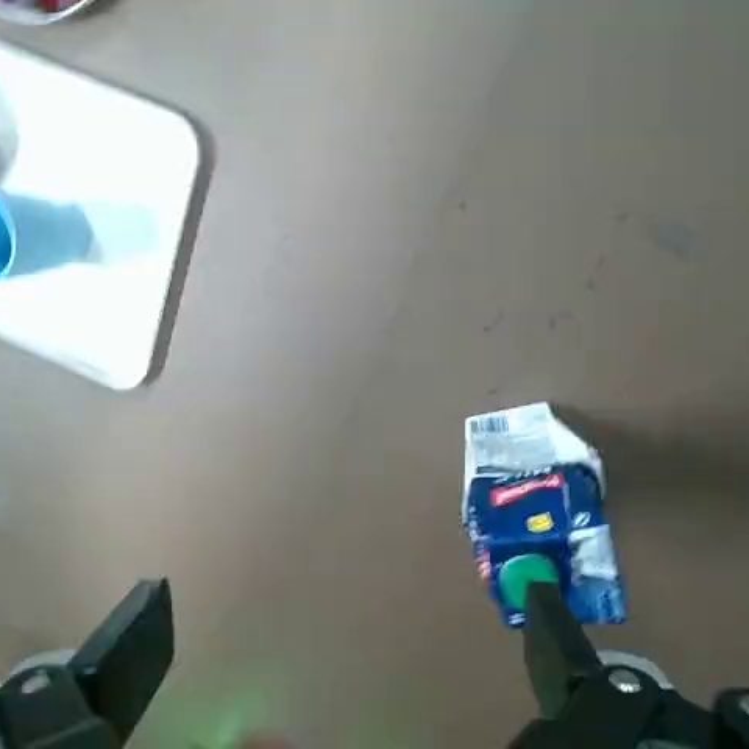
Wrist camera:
Along the approach vector, what's the offset from the TCP to the upright milk carton at pixel x=537, y=514?
201 millimetres

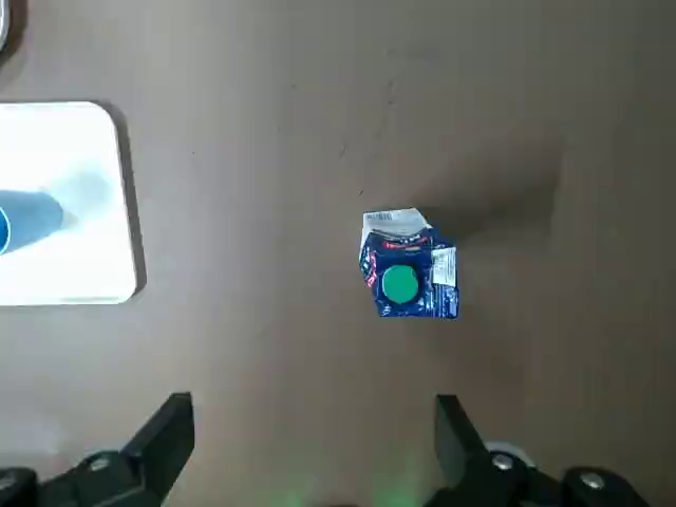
Along the approach vector, what's the offset from the TCP to the milk carton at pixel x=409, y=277?
212 millimetres

